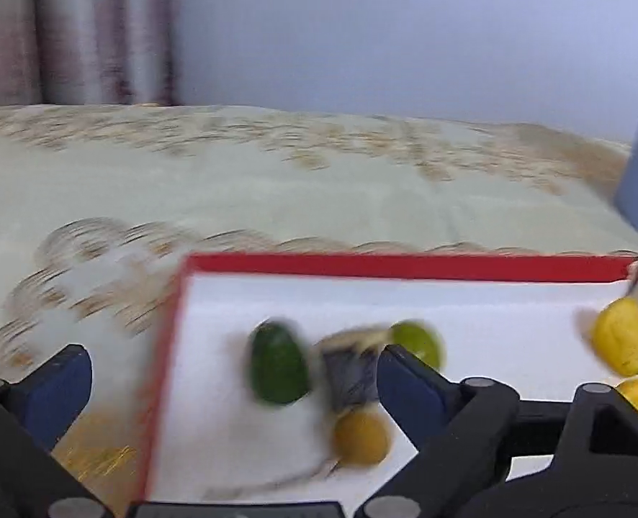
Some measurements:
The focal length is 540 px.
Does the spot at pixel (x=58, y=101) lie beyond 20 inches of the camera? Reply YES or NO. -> YES
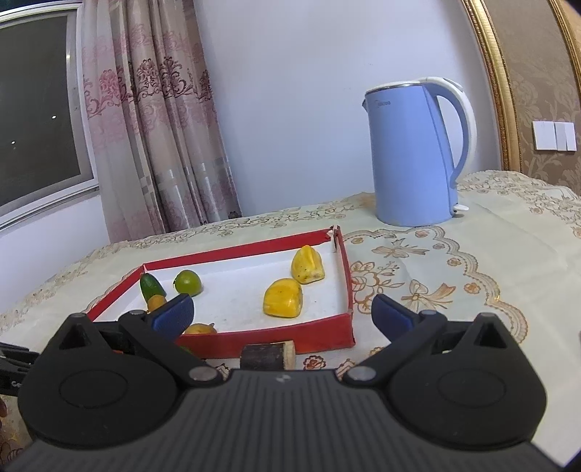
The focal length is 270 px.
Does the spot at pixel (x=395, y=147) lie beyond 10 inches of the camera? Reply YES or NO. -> YES
